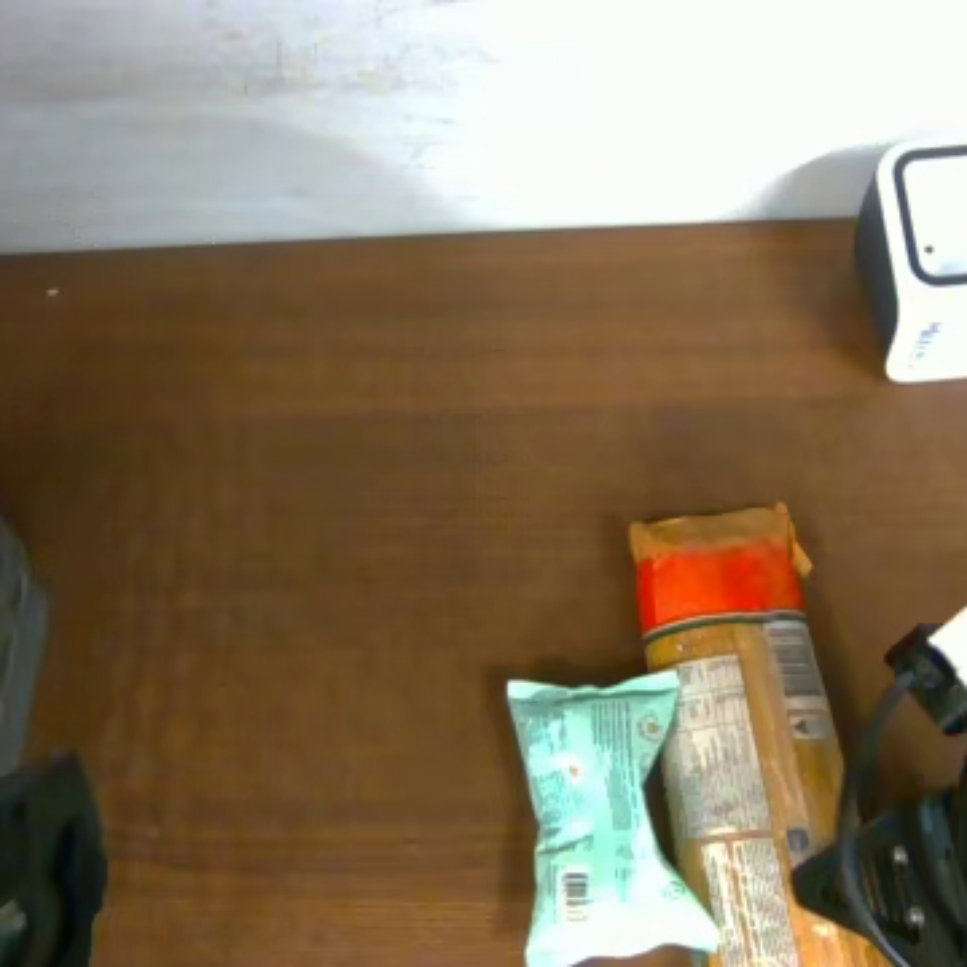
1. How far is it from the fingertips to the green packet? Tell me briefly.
About 327 millimetres.
